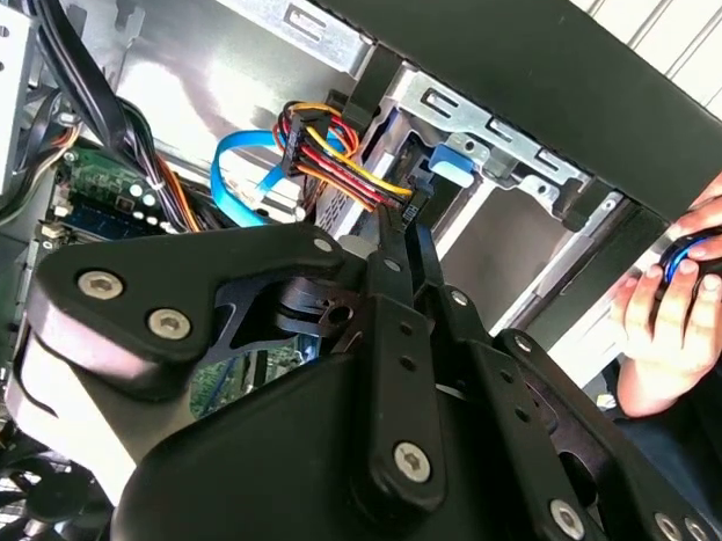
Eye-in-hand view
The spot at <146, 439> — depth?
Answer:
66 mm
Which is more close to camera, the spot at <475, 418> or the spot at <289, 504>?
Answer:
the spot at <289, 504>
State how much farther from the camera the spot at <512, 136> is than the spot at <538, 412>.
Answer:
63 mm
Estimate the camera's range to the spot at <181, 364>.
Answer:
69 mm
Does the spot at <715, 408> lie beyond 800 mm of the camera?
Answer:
nope
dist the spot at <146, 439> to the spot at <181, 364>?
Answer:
11 mm
